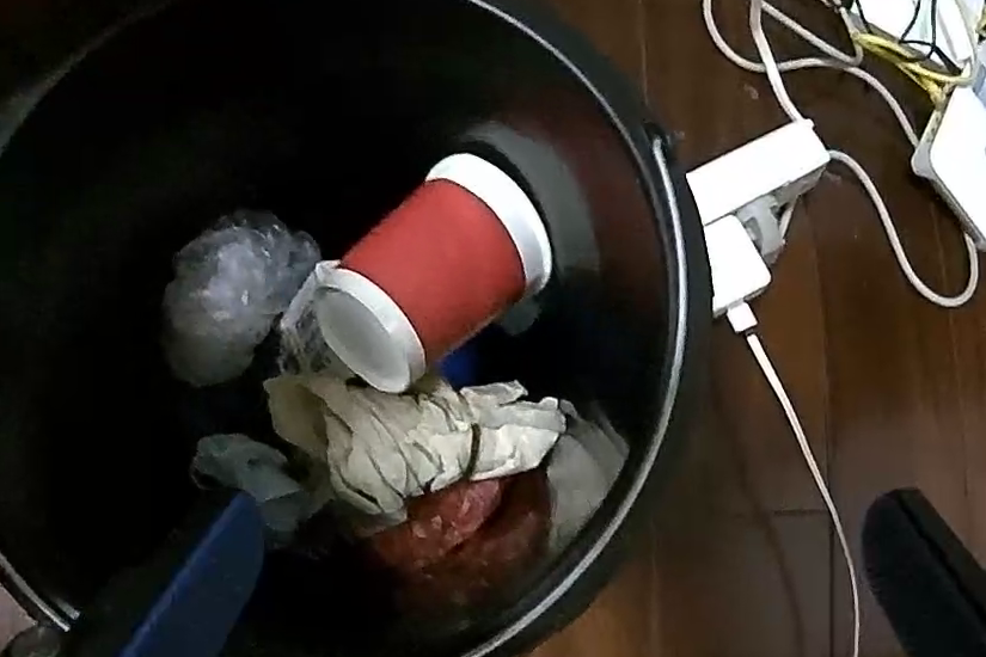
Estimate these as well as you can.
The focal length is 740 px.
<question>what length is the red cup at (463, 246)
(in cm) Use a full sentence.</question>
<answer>The longest visible dimension of the red cup at (463, 246) is 10 cm.</answer>
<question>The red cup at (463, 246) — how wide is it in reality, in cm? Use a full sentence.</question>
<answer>Measured across, the red cup at (463, 246) comes to 6 cm.</answer>
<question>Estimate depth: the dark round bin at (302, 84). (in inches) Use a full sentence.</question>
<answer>From the lens, the dark round bin at (302, 84) is about 11 in away.</answer>
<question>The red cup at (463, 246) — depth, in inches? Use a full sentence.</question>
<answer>The range from the camera to the red cup at (463, 246) is 11 in.</answer>
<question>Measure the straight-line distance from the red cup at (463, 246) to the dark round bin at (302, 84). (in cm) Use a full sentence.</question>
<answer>The real-world distance between the red cup at (463, 246) and the dark round bin at (302, 84) is approximately 9 cm.</answer>
